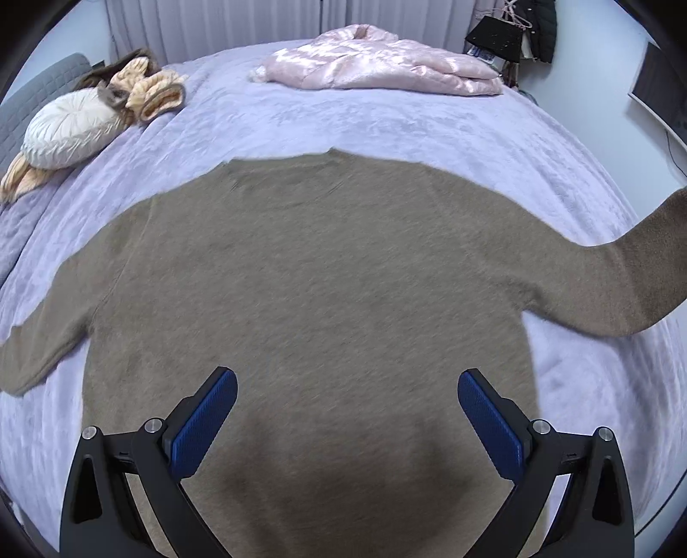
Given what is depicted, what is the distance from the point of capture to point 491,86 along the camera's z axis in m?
0.47

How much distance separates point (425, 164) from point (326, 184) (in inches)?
4.77

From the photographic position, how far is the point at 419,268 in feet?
0.70

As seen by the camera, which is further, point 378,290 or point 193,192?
point 193,192

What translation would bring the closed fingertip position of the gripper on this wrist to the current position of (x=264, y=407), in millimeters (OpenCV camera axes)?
(-54, 43, 30)

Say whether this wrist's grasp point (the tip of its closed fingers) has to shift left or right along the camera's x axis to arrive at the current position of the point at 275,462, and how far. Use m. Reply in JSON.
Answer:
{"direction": "left", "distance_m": 0.045}

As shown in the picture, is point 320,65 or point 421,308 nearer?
point 421,308

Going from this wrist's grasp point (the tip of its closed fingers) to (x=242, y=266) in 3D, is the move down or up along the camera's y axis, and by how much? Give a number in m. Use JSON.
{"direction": "up", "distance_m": 0.057}

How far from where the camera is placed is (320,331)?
188 mm

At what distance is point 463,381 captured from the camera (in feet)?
0.33

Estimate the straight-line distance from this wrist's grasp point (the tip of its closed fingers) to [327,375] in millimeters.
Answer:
48

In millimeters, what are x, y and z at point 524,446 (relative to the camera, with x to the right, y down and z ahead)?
(51, 44, 53)

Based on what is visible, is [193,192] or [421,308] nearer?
[421,308]

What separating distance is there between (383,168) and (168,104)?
54.8cm

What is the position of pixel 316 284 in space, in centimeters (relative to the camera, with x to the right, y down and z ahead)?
(-2.3, -0.6, 20.7)

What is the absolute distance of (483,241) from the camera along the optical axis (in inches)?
9.00

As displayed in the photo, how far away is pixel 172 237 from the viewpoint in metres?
0.23

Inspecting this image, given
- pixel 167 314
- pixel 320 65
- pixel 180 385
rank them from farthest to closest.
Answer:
pixel 320 65 > pixel 167 314 > pixel 180 385

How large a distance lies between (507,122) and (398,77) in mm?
247

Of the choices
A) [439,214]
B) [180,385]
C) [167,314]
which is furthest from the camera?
[439,214]

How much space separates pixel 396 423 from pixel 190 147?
0.44m

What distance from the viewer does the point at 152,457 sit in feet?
0.15

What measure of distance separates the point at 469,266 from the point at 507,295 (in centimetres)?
4.4

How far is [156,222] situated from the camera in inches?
9.29

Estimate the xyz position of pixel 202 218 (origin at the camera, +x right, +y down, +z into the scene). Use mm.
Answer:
(-149, -77, 240)

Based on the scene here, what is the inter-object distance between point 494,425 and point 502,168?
0.36 meters

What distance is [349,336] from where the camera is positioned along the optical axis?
18.7cm
